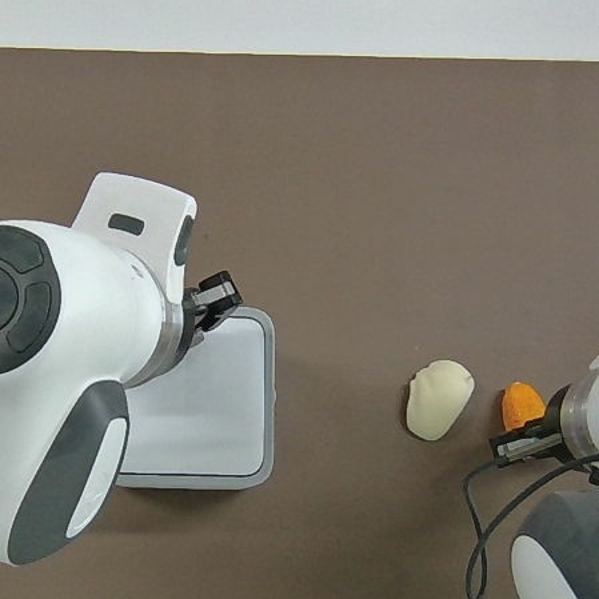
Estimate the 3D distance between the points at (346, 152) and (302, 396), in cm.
25.3
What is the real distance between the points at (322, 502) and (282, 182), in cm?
32.2
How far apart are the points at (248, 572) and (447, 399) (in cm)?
24.6
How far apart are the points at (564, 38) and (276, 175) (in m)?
0.332
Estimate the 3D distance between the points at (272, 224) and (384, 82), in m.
0.190
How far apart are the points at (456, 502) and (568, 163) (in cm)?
36.4
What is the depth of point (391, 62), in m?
0.931
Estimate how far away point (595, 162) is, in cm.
92.2
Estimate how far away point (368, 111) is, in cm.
92.6
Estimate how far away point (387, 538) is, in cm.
86.2
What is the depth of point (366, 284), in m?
0.896
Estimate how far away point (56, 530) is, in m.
0.472
